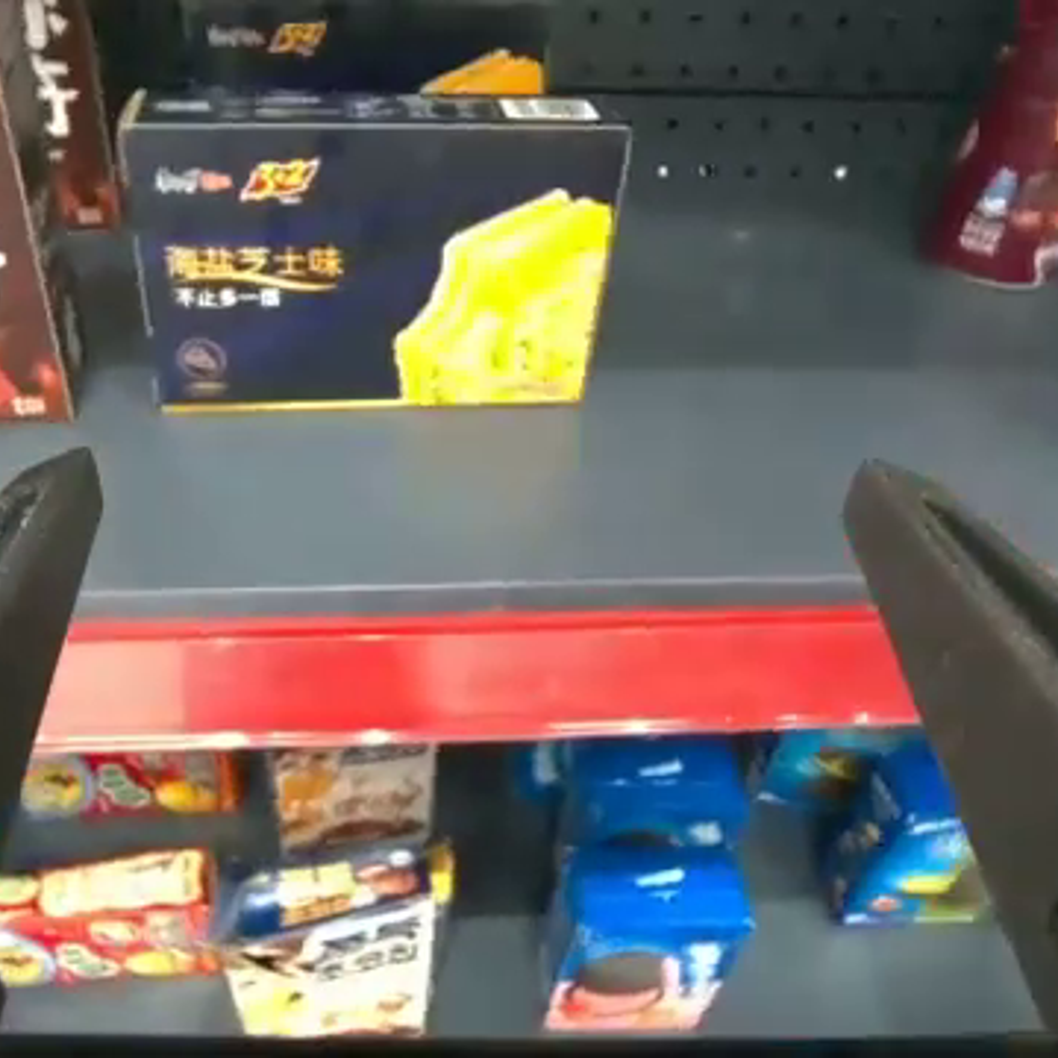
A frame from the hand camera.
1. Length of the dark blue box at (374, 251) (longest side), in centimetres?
Around 15.7 cm
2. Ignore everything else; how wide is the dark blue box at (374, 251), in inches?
Around 4.1 in
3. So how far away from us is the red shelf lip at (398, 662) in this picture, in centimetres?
Around 28.8 cm
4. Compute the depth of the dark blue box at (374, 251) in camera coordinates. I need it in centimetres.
Around 31.8 cm
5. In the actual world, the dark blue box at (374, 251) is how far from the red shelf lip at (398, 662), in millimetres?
Around 134 mm
